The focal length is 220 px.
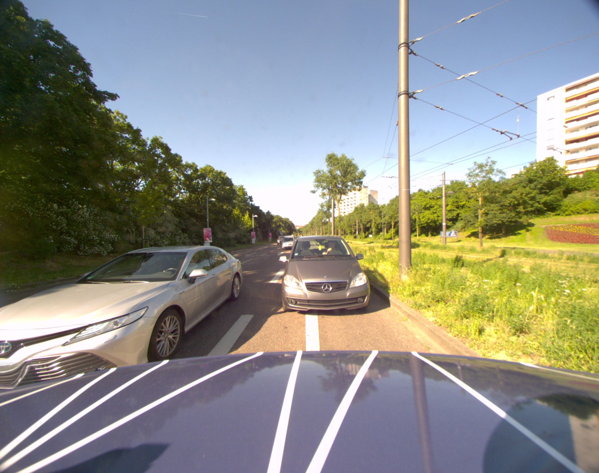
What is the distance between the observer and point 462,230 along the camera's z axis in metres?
44.4

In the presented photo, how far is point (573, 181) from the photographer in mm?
36395

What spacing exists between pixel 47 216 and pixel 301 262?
16829mm

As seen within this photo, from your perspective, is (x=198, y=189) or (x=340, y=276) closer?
(x=340, y=276)

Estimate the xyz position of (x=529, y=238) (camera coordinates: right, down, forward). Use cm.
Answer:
(3264, 31, 3165)

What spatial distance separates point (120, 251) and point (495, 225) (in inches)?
1758

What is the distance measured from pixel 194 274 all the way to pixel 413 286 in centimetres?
503

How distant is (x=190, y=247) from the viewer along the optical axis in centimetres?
2709

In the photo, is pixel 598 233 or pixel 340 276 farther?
pixel 598 233

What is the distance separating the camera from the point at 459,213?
158 ft

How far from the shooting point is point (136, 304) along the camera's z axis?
8.89 ft

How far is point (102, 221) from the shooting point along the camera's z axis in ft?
52.7

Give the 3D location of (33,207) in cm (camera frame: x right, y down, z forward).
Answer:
(-1514, -166, 1274)

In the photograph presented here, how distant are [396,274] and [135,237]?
21906 mm

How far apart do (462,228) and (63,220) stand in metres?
50.1

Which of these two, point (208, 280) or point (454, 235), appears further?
point (454, 235)

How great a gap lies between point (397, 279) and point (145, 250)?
20.3 m

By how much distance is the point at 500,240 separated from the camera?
33.6 meters

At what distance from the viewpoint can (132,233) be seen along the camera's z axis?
19.4 meters

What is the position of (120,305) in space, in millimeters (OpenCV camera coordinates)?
(-2239, 868, 2777)

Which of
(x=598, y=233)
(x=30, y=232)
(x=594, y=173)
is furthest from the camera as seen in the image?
(x=594, y=173)

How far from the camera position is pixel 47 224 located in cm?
1291

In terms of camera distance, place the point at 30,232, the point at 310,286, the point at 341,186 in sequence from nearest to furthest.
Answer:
the point at 310,286, the point at 30,232, the point at 341,186
